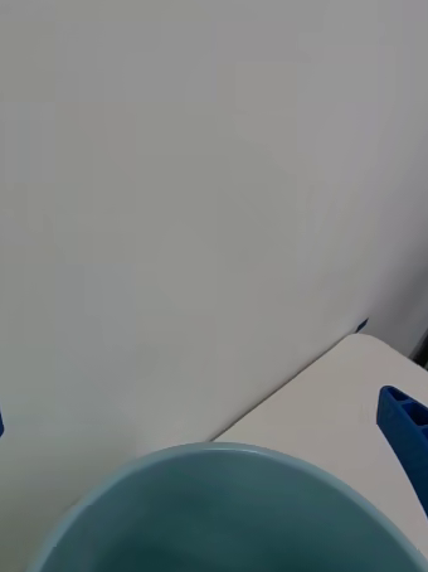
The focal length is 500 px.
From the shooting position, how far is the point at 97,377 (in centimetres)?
30.6

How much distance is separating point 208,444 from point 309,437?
1.068 ft

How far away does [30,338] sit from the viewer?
0.245 m

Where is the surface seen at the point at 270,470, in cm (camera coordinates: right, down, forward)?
(2.5, 8.2, 22.4)

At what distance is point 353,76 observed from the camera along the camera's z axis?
0.323 m

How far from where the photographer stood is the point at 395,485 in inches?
19.50

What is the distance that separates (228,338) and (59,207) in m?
0.221

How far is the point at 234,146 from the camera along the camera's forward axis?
0.276 metres

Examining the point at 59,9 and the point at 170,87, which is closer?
the point at 59,9

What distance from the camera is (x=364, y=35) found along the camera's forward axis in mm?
306

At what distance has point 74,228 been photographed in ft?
0.743

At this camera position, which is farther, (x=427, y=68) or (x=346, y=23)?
(x=427, y=68)

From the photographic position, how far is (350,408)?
1.843ft

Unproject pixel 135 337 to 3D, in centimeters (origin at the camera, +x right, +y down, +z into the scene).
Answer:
(-5.0, 3.2, 31.1)

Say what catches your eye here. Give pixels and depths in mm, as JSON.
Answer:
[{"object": "blue bin", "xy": [248, 541], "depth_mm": 249}]

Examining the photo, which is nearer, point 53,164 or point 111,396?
point 53,164

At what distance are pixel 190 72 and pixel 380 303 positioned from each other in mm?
533

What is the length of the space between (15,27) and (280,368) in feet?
1.417
